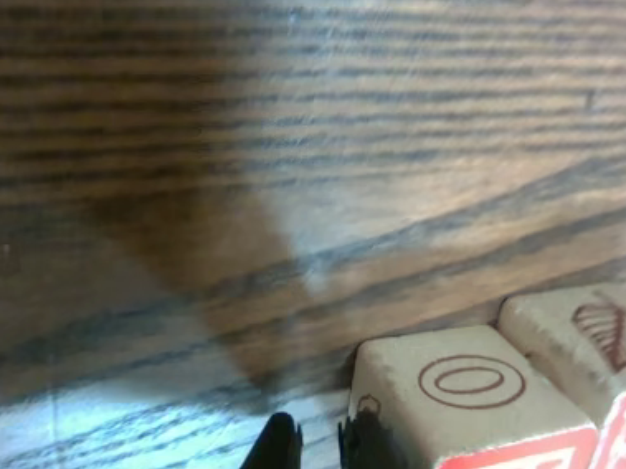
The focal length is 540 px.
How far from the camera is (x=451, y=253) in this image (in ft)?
0.328

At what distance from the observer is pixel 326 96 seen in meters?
0.081

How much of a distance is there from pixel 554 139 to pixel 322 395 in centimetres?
6.4

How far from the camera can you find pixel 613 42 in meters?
0.092

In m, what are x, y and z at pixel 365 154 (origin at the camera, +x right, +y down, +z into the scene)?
(0.008, -0.013, 0.087)

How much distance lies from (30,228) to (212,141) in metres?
0.028

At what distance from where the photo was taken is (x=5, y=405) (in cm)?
8.5

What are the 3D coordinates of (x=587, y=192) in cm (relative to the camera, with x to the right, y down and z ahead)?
(5.3, -0.8, 10.4)

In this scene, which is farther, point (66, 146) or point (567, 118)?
point (567, 118)

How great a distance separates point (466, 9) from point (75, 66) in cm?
5.7

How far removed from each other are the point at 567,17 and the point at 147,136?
0.226ft

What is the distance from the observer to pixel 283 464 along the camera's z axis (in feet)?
0.237

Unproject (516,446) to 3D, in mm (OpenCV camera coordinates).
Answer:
(31, 32, 80)

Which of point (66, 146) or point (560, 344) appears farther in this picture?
point (560, 344)

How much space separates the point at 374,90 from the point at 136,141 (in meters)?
0.036

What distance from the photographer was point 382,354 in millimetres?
98

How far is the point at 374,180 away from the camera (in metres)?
0.089

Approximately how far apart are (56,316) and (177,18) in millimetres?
47

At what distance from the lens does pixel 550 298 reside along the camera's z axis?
108mm

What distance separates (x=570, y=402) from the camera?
3.46 inches
